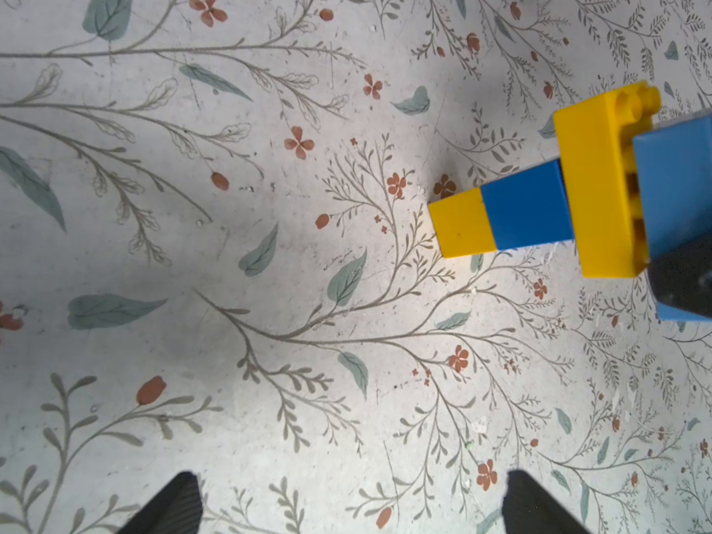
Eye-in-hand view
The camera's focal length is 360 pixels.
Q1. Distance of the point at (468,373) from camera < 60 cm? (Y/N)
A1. Y.

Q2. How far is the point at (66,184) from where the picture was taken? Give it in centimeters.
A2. 13.1

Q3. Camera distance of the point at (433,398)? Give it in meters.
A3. 0.209

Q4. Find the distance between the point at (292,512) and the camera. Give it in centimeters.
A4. 16.4

